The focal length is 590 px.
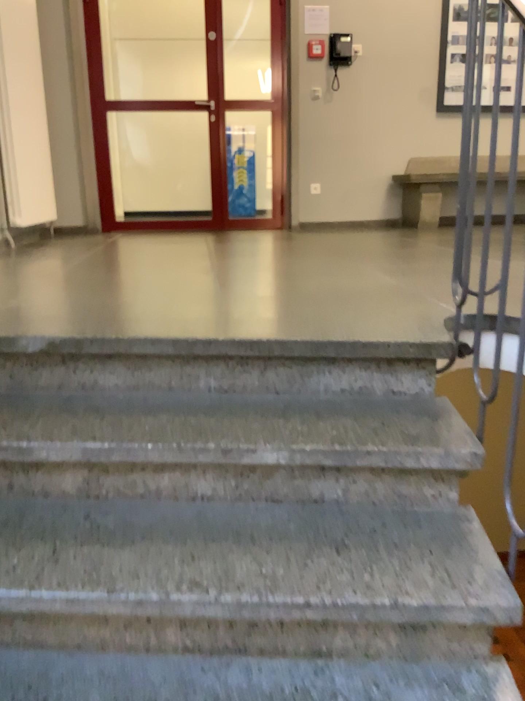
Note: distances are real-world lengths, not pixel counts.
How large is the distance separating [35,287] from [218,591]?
5.26 feet

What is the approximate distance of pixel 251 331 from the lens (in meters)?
1.62

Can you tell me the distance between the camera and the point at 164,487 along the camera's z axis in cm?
143

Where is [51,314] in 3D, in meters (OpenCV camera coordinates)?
(-0.65, -0.09, 1.83)

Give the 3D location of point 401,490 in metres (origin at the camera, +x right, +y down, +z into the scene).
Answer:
(0.33, 0.34, 1.38)

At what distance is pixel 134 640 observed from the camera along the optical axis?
3.88 feet

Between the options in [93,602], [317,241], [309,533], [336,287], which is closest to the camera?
[93,602]

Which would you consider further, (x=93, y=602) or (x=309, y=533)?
(x=309, y=533)

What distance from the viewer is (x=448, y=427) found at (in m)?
1.41

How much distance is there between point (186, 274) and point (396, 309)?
44.6 inches

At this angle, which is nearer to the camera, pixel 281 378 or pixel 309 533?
pixel 309 533

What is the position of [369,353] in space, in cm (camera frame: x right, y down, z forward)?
(28, 3, 155)

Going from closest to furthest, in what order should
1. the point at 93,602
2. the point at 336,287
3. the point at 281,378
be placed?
the point at 93,602, the point at 281,378, the point at 336,287

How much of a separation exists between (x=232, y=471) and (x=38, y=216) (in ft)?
11.3

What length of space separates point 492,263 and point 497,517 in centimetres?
56

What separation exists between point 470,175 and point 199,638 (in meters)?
1.14

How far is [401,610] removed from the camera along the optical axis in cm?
107

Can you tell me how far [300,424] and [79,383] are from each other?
2.18 ft

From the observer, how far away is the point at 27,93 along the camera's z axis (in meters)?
4.10

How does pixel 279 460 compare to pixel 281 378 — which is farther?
pixel 281 378

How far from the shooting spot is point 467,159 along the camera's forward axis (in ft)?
4.39

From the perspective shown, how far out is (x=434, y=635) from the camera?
115 centimetres

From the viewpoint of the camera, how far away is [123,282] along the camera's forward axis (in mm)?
2410
